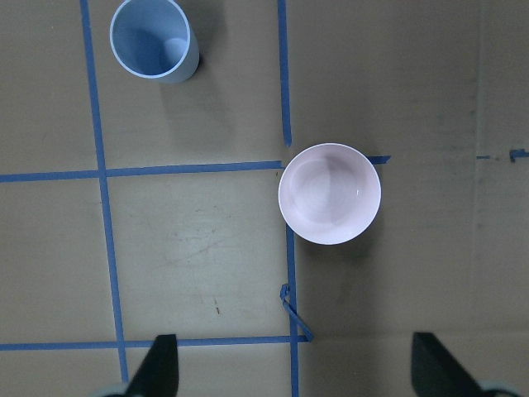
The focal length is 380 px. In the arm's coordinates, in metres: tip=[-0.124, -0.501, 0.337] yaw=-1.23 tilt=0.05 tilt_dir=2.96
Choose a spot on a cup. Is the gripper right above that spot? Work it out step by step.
Cup: at (153, 40)
Going straight down, the gripper lands at: (283, 210)
Gap right in the image: about -0.152 m
Gap up in the image: about 0.198 m
Image right, in the arm's axes = (cos(yaw), sin(yaw)) = (cos(-1.23), sin(-1.23)) = (0.334, -0.942)
Image up, in the arm's axes = (-sin(yaw), cos(yaw)) = (0.942, 0.334)
Move = gap right * image right + gap up * image up = -0.152 * (0.334, -0.942) + 0.198 * (0.942, 0.334) = (0.136, 0.209) m
Target = tip + move = (-0.124, -0.501) + (0.136, 0.209) = (0.012, -0.292) m
Length of the move = sqrt(0.136^2 + 0.209^2) = 0.249 m
Lined up (within 0.02 m)? 0.249 >= 0.02, so no
